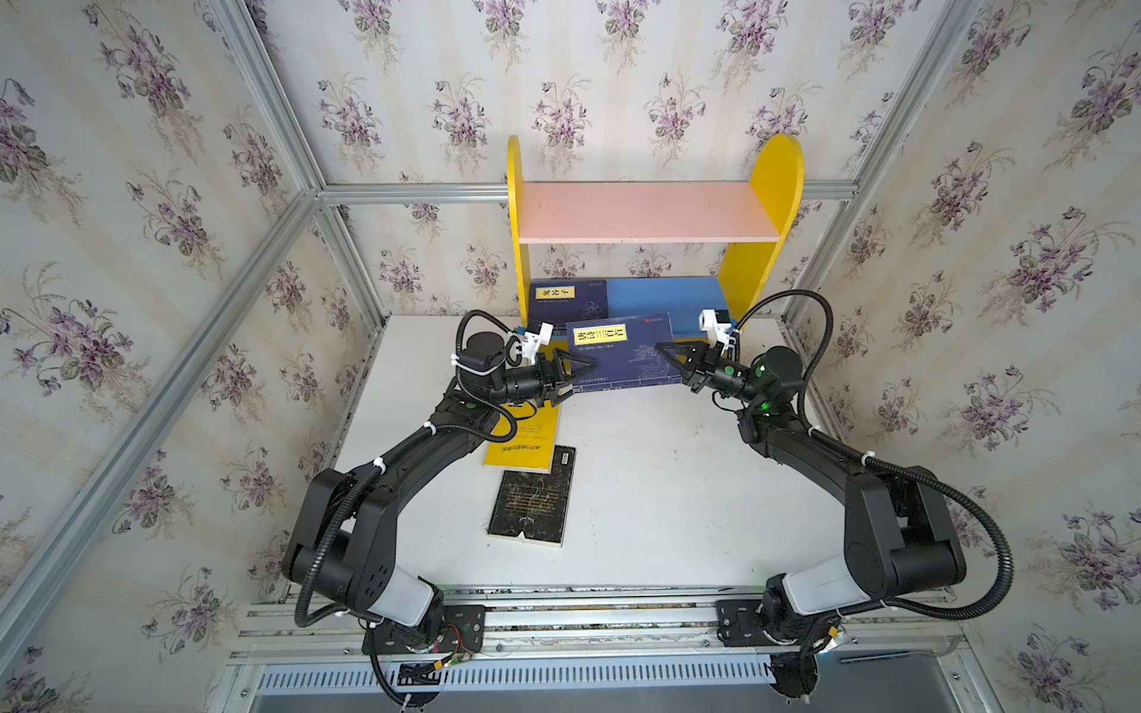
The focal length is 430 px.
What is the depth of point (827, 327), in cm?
66.9
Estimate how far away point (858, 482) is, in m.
0.469
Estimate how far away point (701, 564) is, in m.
0.816
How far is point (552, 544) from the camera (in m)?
0.827
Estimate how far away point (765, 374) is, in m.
0.651
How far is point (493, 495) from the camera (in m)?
0.900
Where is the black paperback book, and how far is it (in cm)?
(530, 505), 86.6 cm
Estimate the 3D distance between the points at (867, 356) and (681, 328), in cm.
54.0
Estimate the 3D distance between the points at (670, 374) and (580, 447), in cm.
33.1
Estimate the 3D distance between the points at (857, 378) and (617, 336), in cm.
65.7
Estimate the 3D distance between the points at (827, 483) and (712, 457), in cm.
43.2
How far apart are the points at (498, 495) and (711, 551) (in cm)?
43.3
